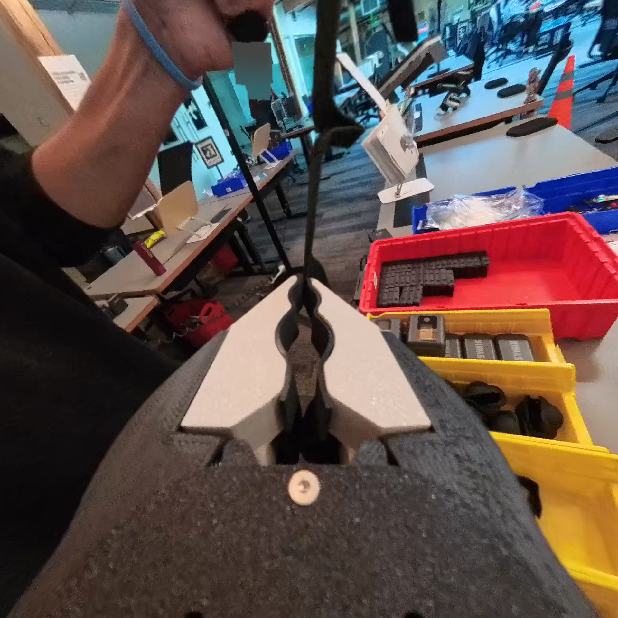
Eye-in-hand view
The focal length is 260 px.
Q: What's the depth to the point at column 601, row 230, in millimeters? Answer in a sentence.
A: It's roughly 600mm from the lens.
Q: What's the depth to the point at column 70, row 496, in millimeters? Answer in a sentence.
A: It's roughly 205mm from the lens.
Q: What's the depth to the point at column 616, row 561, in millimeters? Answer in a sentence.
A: It's roughly 270mm from the lens.
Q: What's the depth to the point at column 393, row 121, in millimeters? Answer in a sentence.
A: It's roughly 921mm from the lens.
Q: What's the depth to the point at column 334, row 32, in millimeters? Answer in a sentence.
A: It's roughly 81mm from the lens.
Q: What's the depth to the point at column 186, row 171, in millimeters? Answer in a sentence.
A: It's roughly 1582mm from the lens.
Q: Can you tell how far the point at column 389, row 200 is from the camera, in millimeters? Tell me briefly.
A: Approximately 1188mm.
